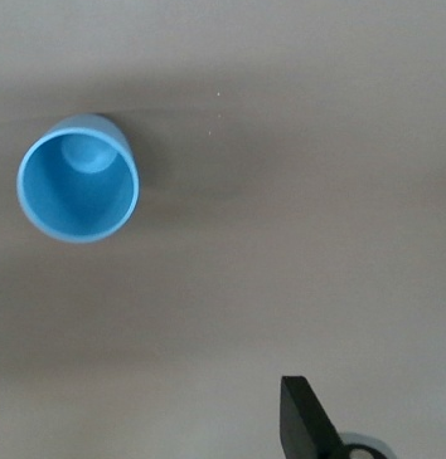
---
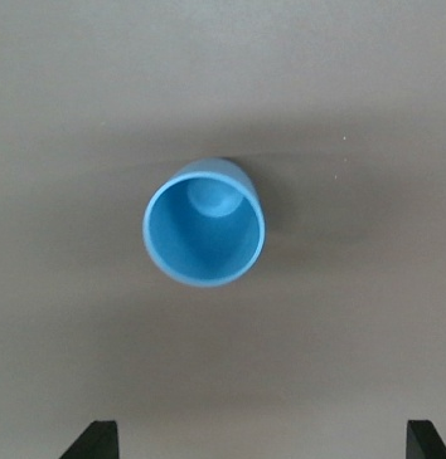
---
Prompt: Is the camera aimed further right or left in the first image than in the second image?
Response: right

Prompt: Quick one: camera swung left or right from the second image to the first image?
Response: right

